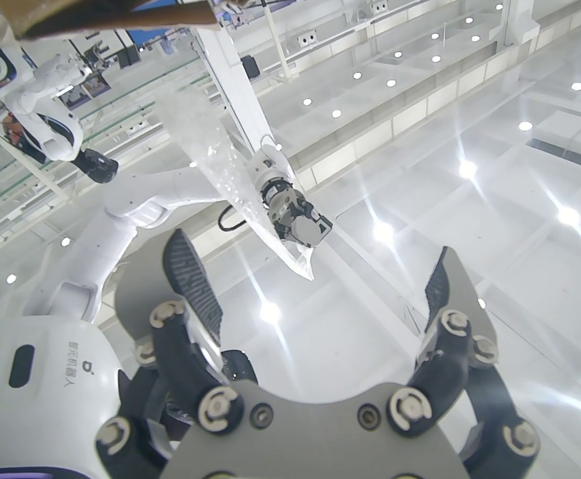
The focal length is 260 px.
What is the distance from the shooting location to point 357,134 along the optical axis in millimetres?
6472

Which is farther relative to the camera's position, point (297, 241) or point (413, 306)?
point (413, 306)

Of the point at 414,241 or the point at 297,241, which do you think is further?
the point at 414,241

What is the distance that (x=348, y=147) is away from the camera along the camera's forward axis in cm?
650.4

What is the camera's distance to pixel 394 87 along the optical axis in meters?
6.202

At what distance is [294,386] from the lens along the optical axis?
479.5 cm

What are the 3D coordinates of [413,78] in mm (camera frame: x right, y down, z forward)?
(3107, -4120, 6039)

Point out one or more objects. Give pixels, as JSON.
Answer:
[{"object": "strip", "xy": [224, 168]}]

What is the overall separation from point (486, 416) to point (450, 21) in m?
8.804

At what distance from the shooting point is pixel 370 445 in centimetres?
5.1

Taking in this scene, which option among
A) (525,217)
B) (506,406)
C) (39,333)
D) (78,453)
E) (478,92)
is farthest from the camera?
(478,92)

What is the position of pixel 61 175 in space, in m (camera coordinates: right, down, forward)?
(-5.685, -1.582, 6.542)

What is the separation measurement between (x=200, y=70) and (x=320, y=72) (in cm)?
313.5

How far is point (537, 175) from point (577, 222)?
119.5cm

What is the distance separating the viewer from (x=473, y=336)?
7.5cm

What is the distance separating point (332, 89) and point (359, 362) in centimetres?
690.6

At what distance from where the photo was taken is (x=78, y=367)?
393mm

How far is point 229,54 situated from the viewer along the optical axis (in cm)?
564.7
